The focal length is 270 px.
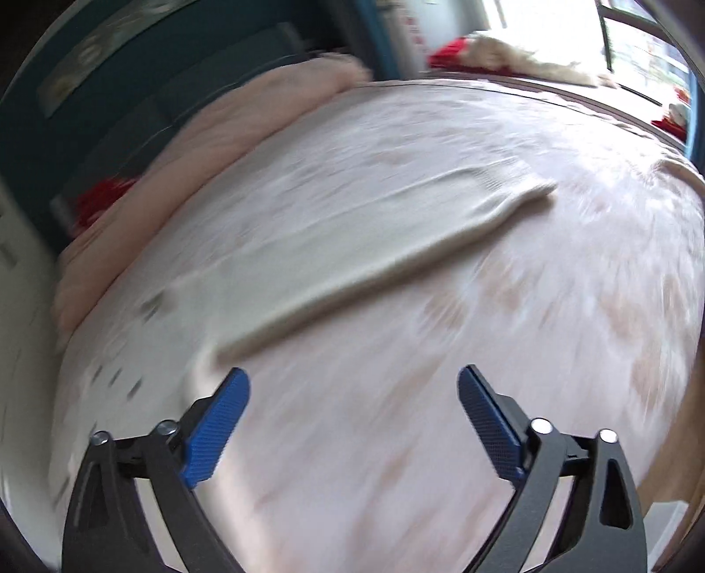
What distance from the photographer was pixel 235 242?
1.370 feet

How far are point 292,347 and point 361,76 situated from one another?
52.61 inches

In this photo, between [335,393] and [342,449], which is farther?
[335,393]

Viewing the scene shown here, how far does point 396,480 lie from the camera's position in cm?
14.9

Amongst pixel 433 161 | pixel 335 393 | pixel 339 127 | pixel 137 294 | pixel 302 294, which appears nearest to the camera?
pixel 335 393

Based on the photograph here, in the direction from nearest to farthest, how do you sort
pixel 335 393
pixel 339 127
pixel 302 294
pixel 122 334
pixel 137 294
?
1. pixel 335 393
2. pixel 302 294
3. pixel 122 334
4. pixel 137 294
5. pixel 339 127

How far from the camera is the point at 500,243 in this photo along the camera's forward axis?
231 millimetres

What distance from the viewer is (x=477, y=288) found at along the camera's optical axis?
0.214 metres

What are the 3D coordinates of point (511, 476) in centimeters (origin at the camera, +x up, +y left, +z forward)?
(-5.5, -4.8, 6.0)

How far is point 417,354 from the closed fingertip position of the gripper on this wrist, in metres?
0.084

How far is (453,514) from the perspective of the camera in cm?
12.1

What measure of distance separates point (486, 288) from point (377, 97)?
0.819m

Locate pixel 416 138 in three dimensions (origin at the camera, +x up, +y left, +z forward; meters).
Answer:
(0.288, -0.111, 0.429)

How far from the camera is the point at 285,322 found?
0.260m

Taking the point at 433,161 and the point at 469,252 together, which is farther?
the point at 433,161

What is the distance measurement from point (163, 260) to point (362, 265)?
0.525 meters

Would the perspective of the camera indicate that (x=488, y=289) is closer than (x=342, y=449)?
No

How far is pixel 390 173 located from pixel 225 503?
17.73 inches

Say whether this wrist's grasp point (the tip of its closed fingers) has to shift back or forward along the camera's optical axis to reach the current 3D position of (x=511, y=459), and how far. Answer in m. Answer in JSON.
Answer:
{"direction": "back", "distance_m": 0.065}

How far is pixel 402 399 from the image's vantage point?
0.598 feet

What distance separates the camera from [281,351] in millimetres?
250

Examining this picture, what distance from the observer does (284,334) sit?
26.1cm

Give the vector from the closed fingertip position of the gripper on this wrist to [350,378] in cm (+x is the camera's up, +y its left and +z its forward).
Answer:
(-2.7, 0.4, 7.8)

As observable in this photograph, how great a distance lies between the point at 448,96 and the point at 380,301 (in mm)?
648

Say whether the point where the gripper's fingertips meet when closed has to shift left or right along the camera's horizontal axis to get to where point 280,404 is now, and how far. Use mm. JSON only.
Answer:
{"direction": "left", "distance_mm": 64}

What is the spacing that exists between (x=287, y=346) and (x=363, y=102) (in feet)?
2.716

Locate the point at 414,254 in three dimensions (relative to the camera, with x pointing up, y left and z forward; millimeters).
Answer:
(40, -55, 249)
